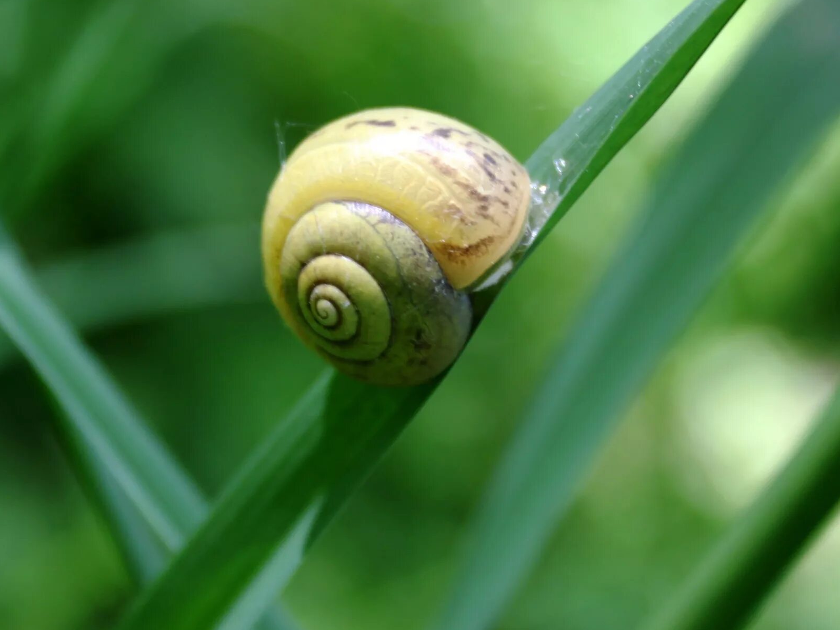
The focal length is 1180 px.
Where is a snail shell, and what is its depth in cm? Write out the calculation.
Pixel: (389, 238)
Endpoints: (329, 361), (452, 118)
Size in the image = sqrt((452 - 329)**2 + (361 - 118)**2) = 272 px
Real size ~ 2.0 cm
Depth = focal length * real size / size in the image = 1180 * 2.0 / 272 = 8.7 cm
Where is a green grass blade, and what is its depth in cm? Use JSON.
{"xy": [713, 235], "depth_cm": 9.0}
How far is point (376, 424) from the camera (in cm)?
7.0
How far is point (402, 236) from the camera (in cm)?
8.5
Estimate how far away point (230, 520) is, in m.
0.070
